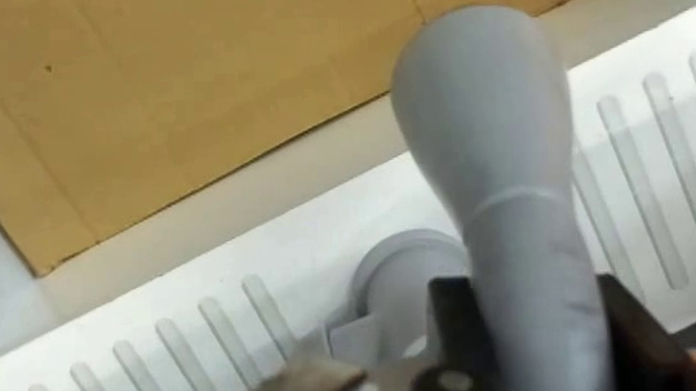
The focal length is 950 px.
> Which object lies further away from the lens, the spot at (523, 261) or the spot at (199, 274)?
The spot at (199, 274) is farther.
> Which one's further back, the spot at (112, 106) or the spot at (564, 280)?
The more distant is the spot at (112, 106).
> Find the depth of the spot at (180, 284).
The spot at (180, 284) sits about 36cm away.
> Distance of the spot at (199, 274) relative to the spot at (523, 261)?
My estimate is 22cm.
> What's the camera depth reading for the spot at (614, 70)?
Looks like 35cm.
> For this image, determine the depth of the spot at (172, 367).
37cm, roughly.
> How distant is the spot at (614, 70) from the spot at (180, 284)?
The distance is about 18cm.
